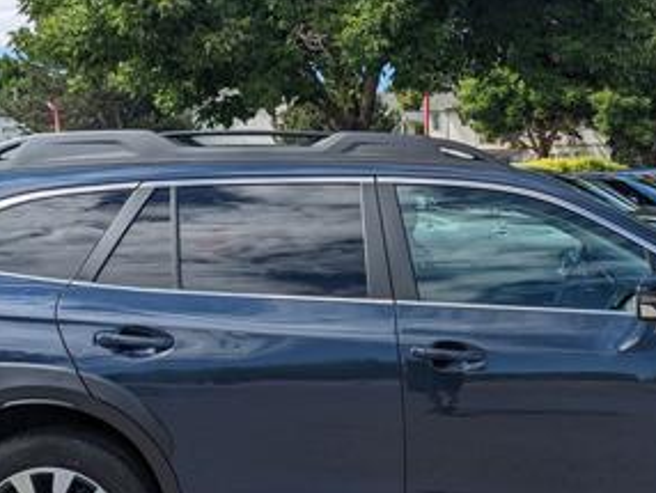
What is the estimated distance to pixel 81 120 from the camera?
161 ft

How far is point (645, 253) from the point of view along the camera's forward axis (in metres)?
3.70

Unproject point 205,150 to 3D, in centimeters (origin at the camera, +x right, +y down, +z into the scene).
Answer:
(-46, -36, 421)

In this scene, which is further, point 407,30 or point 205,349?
point 407,30

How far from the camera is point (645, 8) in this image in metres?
13.6

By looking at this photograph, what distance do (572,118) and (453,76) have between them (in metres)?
24.6

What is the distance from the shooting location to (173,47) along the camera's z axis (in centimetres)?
1280

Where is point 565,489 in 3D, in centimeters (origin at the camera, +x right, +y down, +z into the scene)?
(82, 84, 356)

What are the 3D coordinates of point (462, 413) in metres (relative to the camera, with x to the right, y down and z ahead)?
(0.46, 0.57, 3.57)

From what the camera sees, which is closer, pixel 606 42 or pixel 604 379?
pixel 604 379

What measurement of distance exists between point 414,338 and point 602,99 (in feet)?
107

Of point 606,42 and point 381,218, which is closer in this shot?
point 381,218

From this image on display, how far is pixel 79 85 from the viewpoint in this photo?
14.6 metres

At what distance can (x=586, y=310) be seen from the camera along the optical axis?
3.65 m

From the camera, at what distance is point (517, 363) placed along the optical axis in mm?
3561

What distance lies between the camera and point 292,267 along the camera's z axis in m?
3.81

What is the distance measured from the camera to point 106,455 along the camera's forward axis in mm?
3749

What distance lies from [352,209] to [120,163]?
90 cm

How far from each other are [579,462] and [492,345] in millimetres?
505

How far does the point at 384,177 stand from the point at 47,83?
5111cm

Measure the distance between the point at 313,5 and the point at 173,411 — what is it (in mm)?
9911
